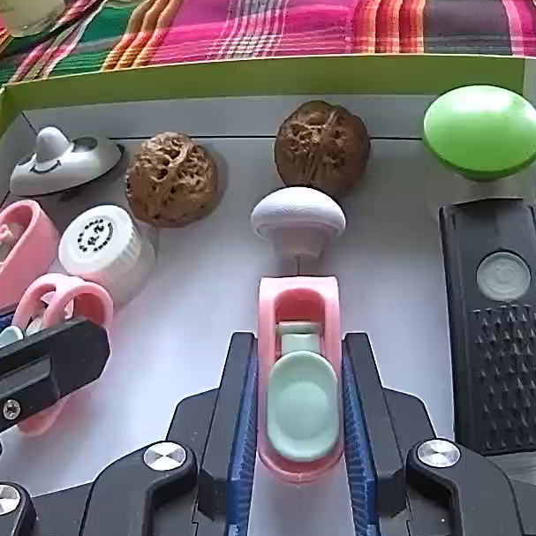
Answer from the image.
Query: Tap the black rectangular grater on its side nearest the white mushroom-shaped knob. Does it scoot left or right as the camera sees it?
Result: right
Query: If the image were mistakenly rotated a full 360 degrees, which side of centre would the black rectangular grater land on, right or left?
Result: right
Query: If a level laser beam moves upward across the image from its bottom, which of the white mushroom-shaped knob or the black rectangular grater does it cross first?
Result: the black rectangular grater
